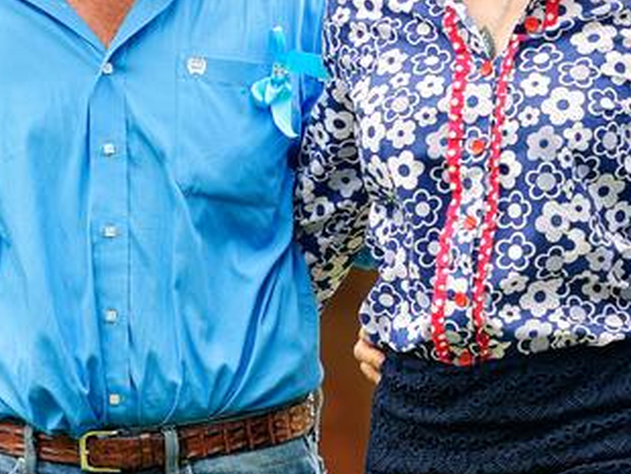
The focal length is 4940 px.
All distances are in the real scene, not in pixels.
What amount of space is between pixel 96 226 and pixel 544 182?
852mm

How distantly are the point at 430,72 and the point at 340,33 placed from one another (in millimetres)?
450

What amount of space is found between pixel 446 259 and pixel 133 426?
2.23ft

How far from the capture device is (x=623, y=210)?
839cm

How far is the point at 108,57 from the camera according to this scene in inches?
346

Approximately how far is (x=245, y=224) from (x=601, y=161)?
2.71ft

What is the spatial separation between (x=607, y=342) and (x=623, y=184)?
0.95 feet

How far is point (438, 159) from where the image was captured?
27.4 ft

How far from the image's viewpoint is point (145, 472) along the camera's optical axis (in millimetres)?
8641

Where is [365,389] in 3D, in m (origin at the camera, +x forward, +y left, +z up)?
(19.83, -0.20, -0.61)

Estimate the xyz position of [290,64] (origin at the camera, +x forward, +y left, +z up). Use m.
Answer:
(8.95, 0.05, 0.31)

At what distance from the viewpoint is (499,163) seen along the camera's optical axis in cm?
829

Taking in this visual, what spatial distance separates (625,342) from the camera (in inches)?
329

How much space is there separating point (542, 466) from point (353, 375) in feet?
37.6

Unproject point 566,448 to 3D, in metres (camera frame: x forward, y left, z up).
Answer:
(8.29, -0.42, -0.35)

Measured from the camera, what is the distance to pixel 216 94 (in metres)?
8.89

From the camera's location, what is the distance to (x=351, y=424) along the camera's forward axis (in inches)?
778

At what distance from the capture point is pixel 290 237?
29.4ft
